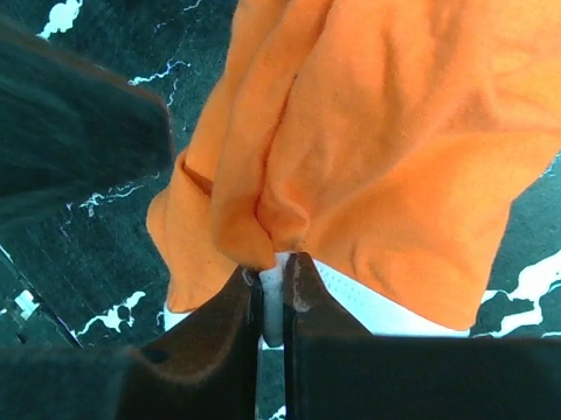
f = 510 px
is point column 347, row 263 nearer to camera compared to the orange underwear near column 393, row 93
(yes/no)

no

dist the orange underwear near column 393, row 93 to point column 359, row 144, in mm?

approx. 15 mm

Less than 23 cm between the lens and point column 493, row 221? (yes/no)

yes

